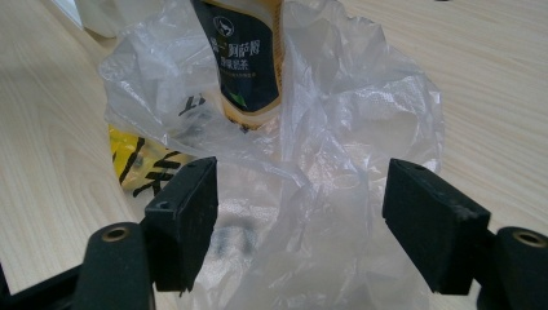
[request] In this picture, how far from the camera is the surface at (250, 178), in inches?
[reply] 8.0 inches
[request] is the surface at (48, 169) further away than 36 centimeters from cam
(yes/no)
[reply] No
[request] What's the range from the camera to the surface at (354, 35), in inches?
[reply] 8.4 inches
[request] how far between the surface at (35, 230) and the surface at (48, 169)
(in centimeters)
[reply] 5.6 centimeters
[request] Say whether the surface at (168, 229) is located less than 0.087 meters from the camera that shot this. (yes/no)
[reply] Yes
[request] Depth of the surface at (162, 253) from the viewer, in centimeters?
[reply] 6.9 centimeters
